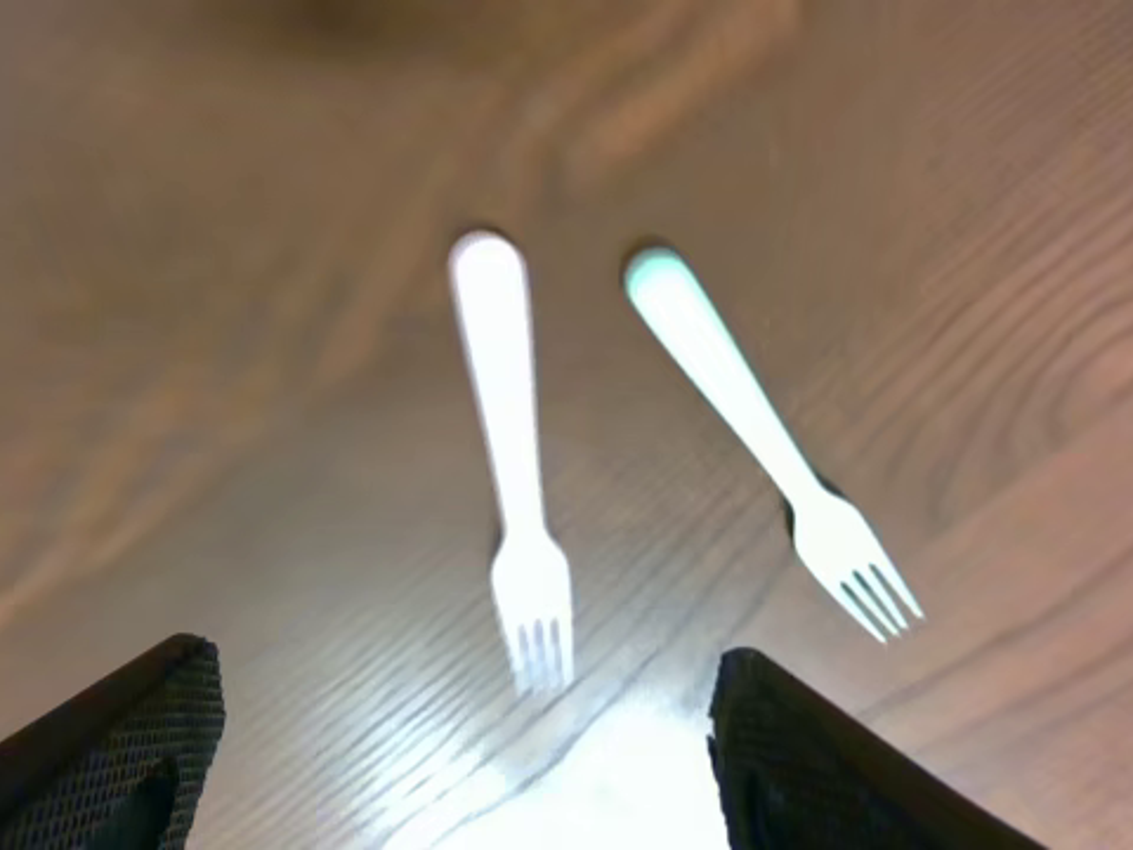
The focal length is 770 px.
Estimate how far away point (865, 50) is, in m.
0.260
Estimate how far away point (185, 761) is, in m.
0.089
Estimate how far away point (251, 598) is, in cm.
28.1
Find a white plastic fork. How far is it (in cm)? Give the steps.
Location: (841, 553)
Edges: (642, 253), (896, 634)
Size in pixels = √((896 − 642)² + (634 − 253)²) = 458 px
Actual size ≈ 17.1 cm
Depth = focal length × actual size ÷ size in pixels = 770 × 17.1 ÷ 458 = 28.7 cm
